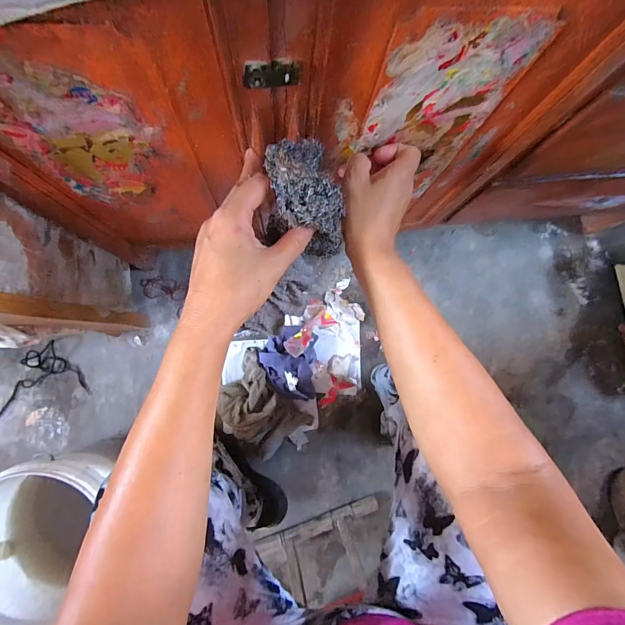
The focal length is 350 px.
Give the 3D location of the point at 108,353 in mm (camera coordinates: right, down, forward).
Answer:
(-453, 91, 789)

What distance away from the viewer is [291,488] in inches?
30.44

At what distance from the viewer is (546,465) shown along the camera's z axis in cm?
27.5

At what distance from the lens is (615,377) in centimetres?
86.0

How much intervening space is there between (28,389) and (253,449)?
0.503 meters

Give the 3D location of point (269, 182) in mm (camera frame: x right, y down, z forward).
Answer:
(-36, -107, 293)

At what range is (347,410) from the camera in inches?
31.75

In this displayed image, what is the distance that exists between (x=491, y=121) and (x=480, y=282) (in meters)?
0.563

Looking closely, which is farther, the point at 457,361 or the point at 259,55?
the point at 457,361

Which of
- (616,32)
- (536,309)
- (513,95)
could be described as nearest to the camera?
(616,32)

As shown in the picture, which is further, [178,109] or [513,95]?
[513,95]

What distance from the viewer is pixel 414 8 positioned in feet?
0.744

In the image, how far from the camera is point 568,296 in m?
0.871

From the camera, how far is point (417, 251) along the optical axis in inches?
34.67

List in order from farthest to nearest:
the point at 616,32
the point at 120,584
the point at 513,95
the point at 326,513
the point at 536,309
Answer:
the point at 536,309
the point at 326,513
the point at 513,95
the point at 616,32
the point at 120,584

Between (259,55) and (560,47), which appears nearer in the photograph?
(259,55)

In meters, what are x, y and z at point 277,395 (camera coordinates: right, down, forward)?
(-0.077, 0.182, 0.781)

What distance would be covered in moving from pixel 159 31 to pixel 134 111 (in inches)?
3.25

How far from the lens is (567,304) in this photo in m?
0.865

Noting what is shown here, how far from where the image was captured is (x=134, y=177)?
1.285ft

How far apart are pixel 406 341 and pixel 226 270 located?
6.61 inches

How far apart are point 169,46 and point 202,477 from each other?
30.9cm

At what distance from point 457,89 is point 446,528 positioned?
408 mm
